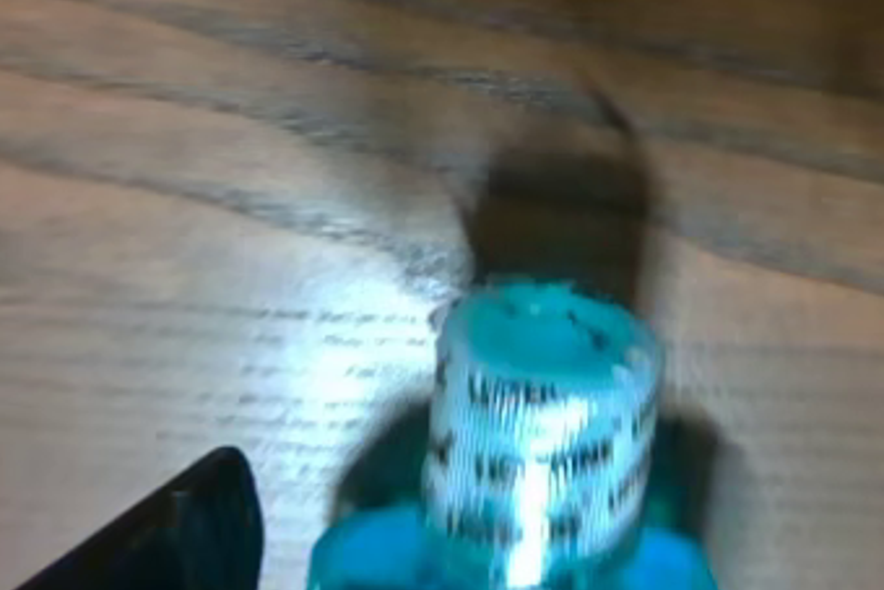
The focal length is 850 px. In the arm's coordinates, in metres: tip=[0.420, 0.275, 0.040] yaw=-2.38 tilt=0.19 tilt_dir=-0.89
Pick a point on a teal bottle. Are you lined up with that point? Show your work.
Teal bottle: pixel (500, 578)
Going straight down, the gripper lands at: (561, 461)
Error right in the image ≈ -0.007 m
Error up in the image ≈ -0.018 m
Image right, in the arm's axes = (cos(yaw), sin(yaw)) = (cos(-2.38), sin(-2.38)) = (-0.724, -0.690)
Image up, in the arm's axes = (-sin(yaw), cos(yaw)) = (0.690, -0.724)
Move = error right · image right + error up · image up = -0.007 · (-0.724, -0.690) + (-0.018) · (0.690, -0.724) = (-0.007, 0.018) m
Target = tip + move = (0.420, 0.275) + (-0.007, 0.018) = (0.413, 0.293) m
Distance to move = √((-0.007)² + 0.018²) = 0.019 m
Lined up (within 0.02 m)? 0.019 < 0.02, so yes
